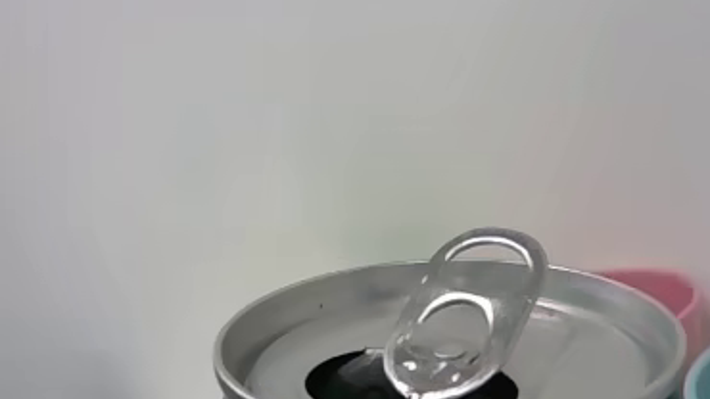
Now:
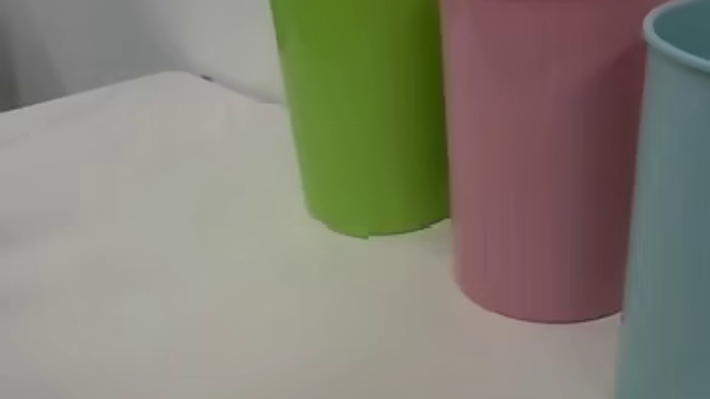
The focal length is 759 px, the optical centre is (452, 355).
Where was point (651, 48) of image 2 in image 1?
out of view
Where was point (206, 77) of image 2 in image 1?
out of view
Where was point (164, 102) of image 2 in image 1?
out of view
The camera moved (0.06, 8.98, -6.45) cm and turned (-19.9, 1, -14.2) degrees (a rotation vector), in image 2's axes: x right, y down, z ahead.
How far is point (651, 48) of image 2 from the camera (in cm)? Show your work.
Match in image 1: out of view, so can't triangulate
Depth by eye ≈ 31.7 cm
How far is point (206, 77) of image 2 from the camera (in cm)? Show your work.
Match in image 1: out of view, so can't triangulate
Depth by eye ≈ 101.2 cm
